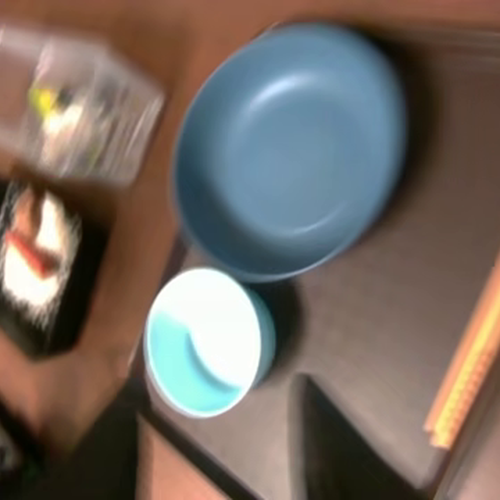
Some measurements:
Question: Relative to my gripper, is the light blue cup seen at (210,324) on the left or the right?
Answer: left

Question: After a 20 cm push forward along its pointing axis, is the end effector still shy of the dark blue dish seen at (293,134)?
Answer: yep

Question: Distance the end effector must still advance to come level with the light blue cup seen at (210,324), in cm? Number only.
Answer: 28.6

Question: Is the dark blue dish seen at (293,134) on the left or right of the gripper as seen in the photo?
Answer: right

Question: left or right to line up w/ the brown serving tray seen at (374,311)?
Answer: right

Question: What's the camera's distance to the brown serving tray seen at (374,311), in cm? Number only.
Answer: 34.4

